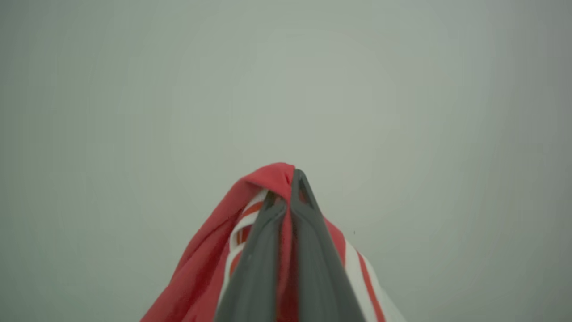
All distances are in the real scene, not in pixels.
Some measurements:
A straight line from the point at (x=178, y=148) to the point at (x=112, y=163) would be 127 mm long.
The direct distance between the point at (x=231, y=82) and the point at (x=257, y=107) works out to 65 mm.
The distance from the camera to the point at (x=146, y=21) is 374 mm.
